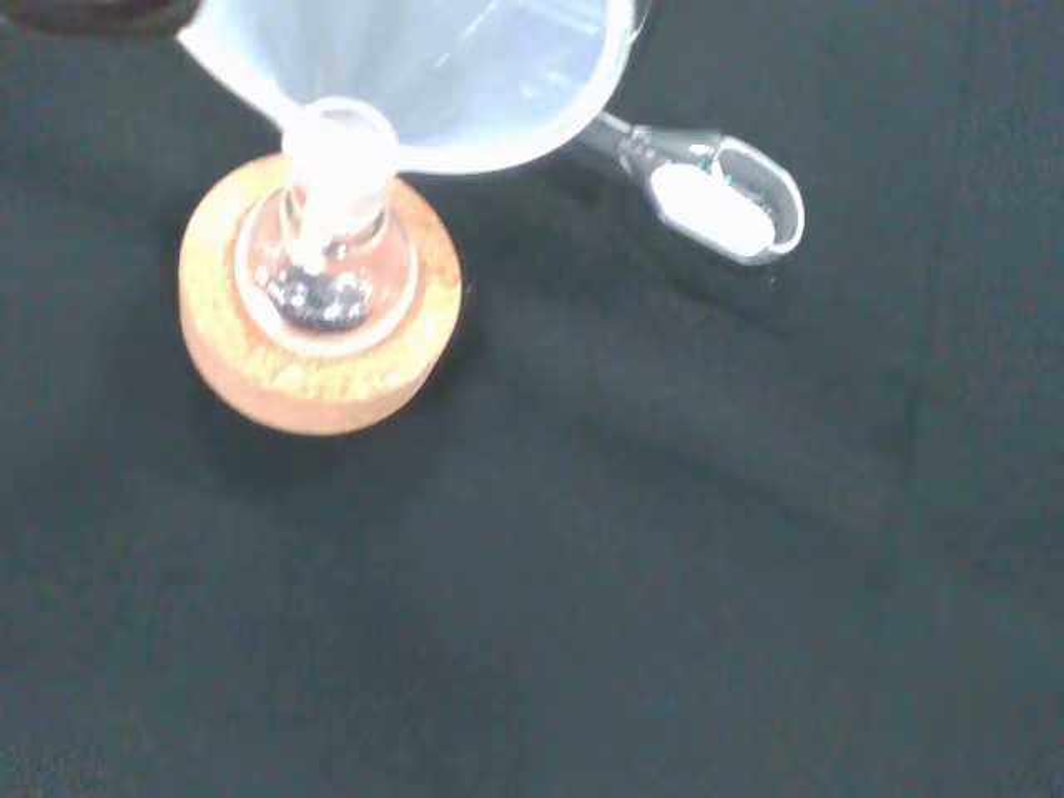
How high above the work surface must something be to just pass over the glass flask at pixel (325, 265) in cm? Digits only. 10.0
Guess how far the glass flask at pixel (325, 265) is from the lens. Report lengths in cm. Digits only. 26.7
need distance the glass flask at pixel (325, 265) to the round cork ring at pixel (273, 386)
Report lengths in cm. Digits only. 3.7
